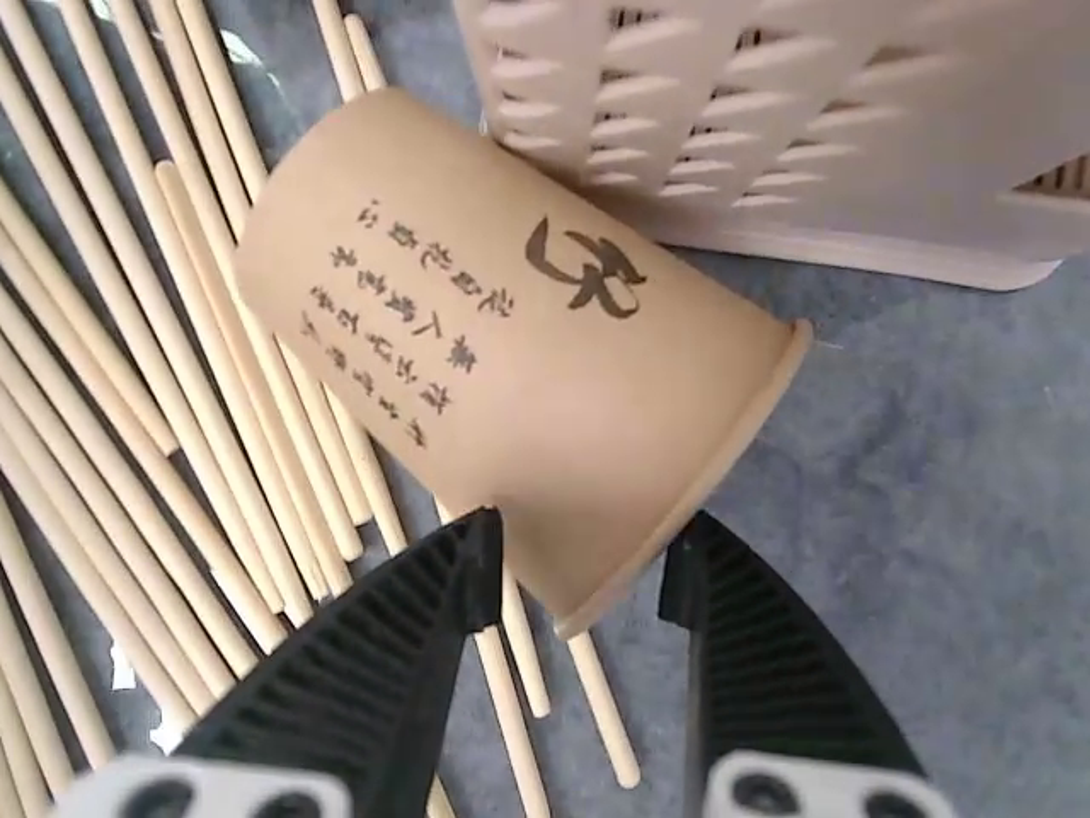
the paper cup @ (513, 377) ↔ the basket @ (767, 120) distance - 55 mm
the paper cup breadth - 60 mm
estimated depth of the basket - 116 mm
